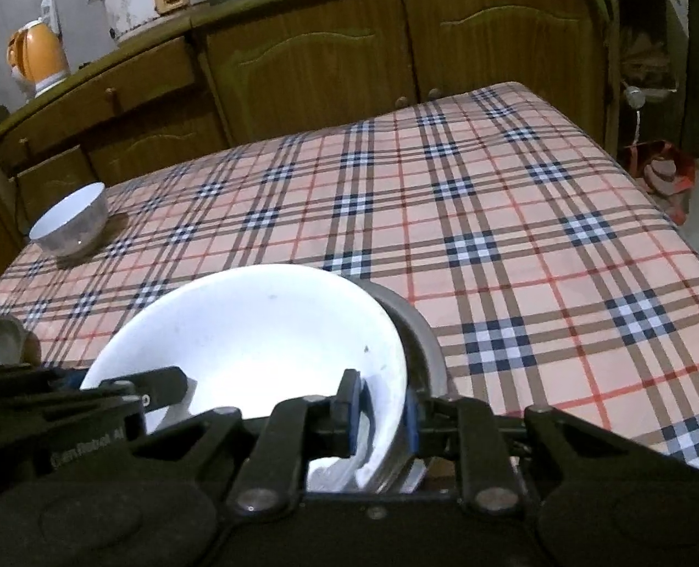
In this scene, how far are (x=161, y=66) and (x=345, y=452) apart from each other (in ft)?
2.68

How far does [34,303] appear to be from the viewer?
42.7 centimetres

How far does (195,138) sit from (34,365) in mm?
593

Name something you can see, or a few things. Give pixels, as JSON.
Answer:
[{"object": "kettle", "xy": [37, 54]}, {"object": "metal plate", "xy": [419, 336]}]

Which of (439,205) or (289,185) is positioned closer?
(439,205)

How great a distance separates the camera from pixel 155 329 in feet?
0.62

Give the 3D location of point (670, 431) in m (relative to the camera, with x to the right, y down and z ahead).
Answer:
(0.170, 0.081, 0.158)

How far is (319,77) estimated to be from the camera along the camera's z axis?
0.68m

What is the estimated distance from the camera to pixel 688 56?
87.8 centimetres

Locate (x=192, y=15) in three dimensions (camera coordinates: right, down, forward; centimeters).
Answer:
(-30.5, -50.1, 61.0)

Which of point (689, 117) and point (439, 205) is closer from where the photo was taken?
point (439, 205)

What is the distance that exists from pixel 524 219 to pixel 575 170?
0.353ft

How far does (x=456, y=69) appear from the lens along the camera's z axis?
2.101 ft

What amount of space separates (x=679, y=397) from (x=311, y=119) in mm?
726

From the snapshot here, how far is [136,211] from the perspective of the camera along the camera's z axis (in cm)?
54.1

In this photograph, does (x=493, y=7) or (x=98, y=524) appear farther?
(x=493, y=7)

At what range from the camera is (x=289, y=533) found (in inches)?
1.94

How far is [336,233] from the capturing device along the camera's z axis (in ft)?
1.24
